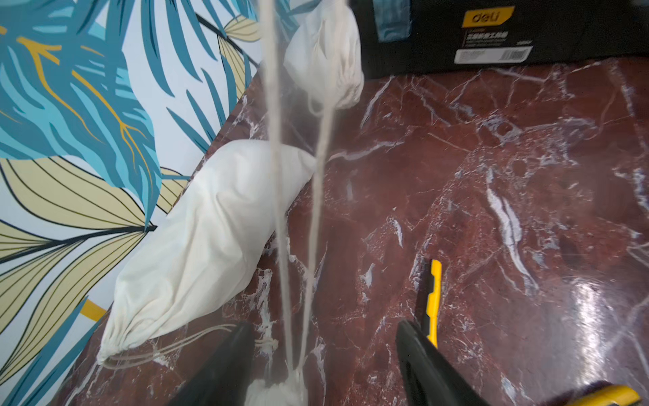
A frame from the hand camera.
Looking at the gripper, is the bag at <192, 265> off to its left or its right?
left
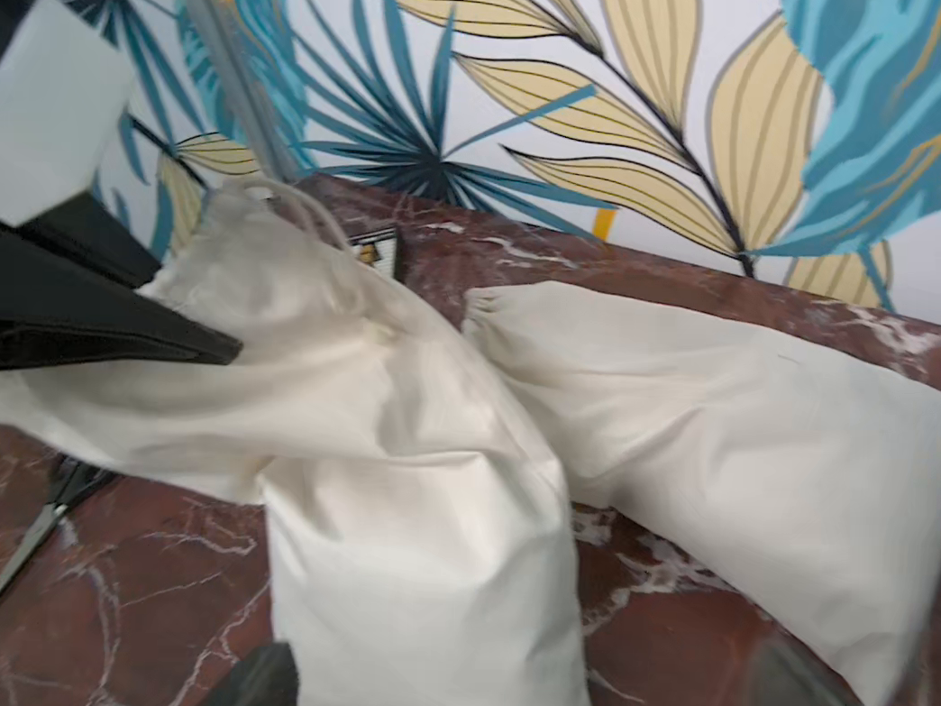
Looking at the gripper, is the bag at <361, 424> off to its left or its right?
left
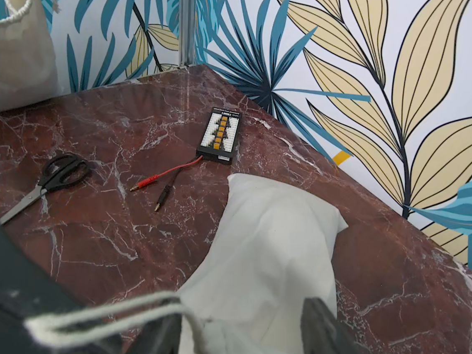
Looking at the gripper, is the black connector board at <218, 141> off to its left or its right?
left
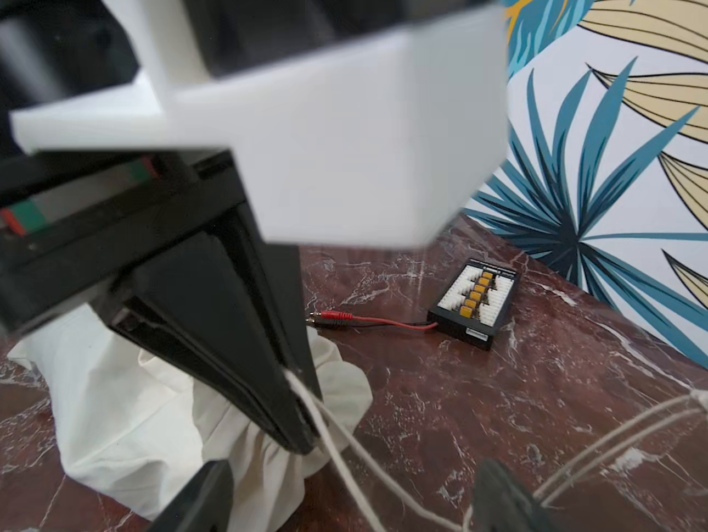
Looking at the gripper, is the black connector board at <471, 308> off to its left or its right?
right
